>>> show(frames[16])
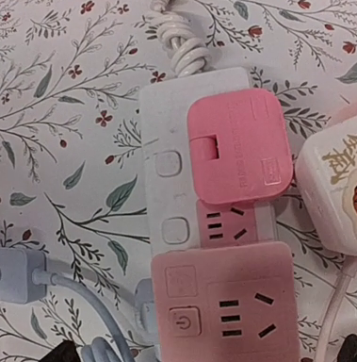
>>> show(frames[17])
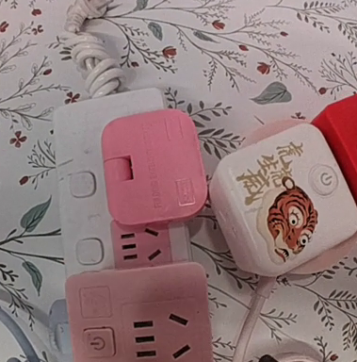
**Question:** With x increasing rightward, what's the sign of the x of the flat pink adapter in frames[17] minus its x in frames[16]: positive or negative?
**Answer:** negative

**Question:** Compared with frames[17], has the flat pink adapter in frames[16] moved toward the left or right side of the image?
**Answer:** right

